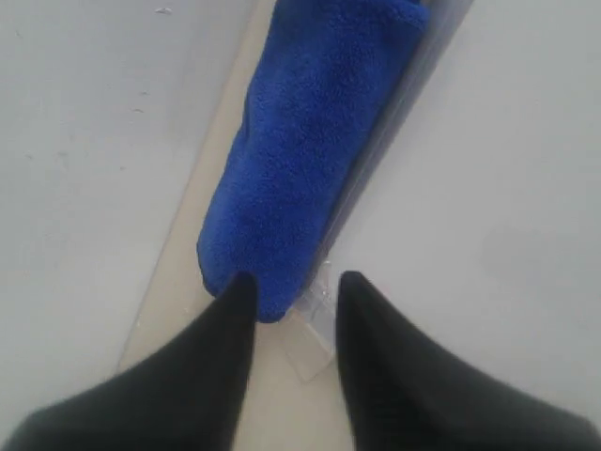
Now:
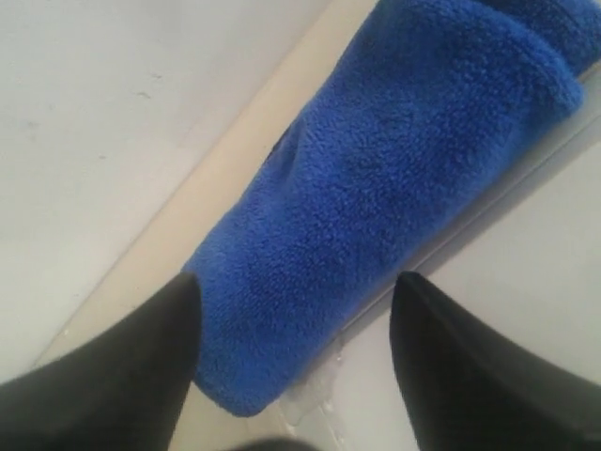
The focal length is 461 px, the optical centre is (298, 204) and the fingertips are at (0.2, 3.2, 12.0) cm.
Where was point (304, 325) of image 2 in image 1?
[287, 238]
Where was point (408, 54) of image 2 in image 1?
[298, 19]
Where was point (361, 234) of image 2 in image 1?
[299, 157]
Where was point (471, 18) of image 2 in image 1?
out of view
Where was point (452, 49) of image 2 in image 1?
[318, 7]
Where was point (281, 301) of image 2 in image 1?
[264, 223]
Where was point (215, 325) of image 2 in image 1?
[228, 257]
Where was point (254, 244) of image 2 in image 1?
[237, 191]
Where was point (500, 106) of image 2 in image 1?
[358, 36]
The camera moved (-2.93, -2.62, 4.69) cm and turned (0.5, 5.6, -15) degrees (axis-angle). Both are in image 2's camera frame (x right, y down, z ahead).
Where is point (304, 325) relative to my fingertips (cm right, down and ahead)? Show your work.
In image 1: (287, 238)
Lens distortion: small
With the camera's turn undone = (287, 238) rotated by (-0.5, -5.6, 15) degrees = (233, 232)
Shift in y = 232 − 325 = -93 px
Pixels from centre = 232 − 204 = 28 px
Depth = (focal length × move down − pixels from centre × move ahead) ÷ shift = (461 × (-2.62) − 28 × 4.69) ÷ (-93) = (-1207.82 − 131.32) ÷ (-93) = -1339.14 ÷ (-93) = 14.4 cm
Right of the camera = (x − centre x) × depth ÷ focal length = (304 − 298) × 14.4 ÷ 461 = 0.2 cm
Down from the camera = (y − centre y) × depth ÷ focal length = (325 − 204) × 14.4 ÷ 461 = 3.8 cm
Offset = (right, down, depth) − fingertips = (0.2, 3.8, 14.4) − (0.2, 3.2, 12.0) = (0.0, 0.6, 2.4) cm
Is that point where the fingertips would close? no
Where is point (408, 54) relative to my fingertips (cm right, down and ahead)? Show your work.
In image 1: (298, 19)
Lens distortion: small
With the camera's turn undone = (298, 19) rotated by (-0.5, -5.6, 15) degrees = (301, 24)
Shift in x = 301 − 408 = -107 px
Pixels from centre = 301 − 298 = 3 px
Depth = (focal length × move right − pixels from centre × move ahead) ÷ shift = (461 × (-2.93) − 3 × 4.69) ÷ (-107) = (-1350.73 − 14.07) ÷ (-107) = -1364.8 ÷ (-107) = 12.8 cm
Right of the camera = (x − centre x) × depth ÷ focal length = (408 − 298) × 12.8 ÷ 461 = 3.1 cm
Down from the camera = (y − centre y) × depth ÷ focal length = (54 − 204) × 12.8 ÷ 461 = -4.2 cm
Offset = (right, down, depth) − fingertips = (3.1, -4.2, 12.8) − (0.2, 3.2, 12.0) = (2.9, -7.4, 0.8) cm
Is that point where the fingertips would close? no
